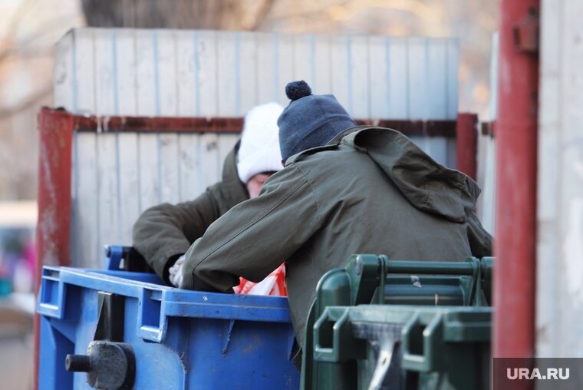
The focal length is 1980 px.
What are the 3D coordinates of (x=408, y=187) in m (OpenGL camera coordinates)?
(0.37, 0.02, -6.18)

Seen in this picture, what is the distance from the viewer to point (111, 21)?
47.8 feet

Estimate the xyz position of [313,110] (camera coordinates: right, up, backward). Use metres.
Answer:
(0.08, 0.30, -7.17)

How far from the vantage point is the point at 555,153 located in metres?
3.69

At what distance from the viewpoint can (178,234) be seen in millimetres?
9359

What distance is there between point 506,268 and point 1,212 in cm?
6091

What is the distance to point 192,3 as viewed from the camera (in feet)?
48.5

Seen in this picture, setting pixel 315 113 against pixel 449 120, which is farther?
pixel 449 120

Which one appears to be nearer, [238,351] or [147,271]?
[238,351]

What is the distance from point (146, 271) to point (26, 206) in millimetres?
56723

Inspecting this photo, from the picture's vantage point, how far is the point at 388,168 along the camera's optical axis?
20.3ft

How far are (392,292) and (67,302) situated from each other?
2.62 metres

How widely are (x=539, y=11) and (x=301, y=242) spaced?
240 centimetres

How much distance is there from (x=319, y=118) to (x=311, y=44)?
13.2 feet

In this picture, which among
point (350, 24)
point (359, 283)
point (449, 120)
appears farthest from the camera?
point (350, 24)

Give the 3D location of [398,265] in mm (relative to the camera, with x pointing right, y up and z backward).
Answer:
(301, -197, -5555)

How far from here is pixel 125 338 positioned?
6930 millimetres

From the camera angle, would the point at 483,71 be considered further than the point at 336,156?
Yes

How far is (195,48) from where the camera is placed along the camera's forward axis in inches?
431

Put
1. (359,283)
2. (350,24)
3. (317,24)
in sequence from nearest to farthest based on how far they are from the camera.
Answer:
(359,283), (317,24), (350,24)

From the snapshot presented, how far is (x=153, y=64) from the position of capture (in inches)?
429

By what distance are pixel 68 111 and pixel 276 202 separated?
4875 millimetres

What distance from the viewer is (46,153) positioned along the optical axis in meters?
10.6
